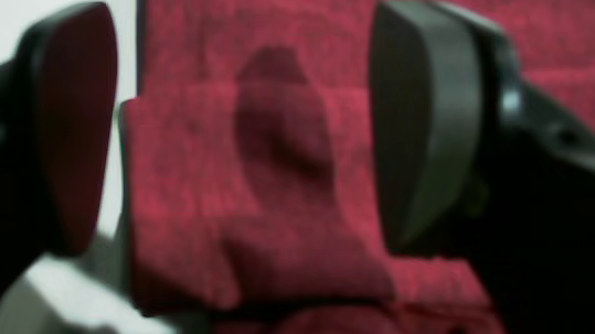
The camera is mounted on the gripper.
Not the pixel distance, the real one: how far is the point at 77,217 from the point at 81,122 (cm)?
1.5

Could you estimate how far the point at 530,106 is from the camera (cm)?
8.0

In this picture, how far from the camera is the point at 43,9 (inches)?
6.1

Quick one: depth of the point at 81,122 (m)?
0.097

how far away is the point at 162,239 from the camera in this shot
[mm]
139

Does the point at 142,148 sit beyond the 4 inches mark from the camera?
yes

